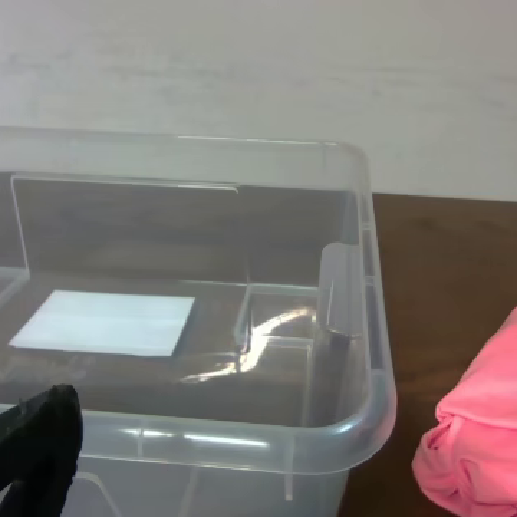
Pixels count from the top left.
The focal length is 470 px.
> Do you know how far the fingertips are from the container at column 193, row 241 (centimeters)? No need to be exact.
32
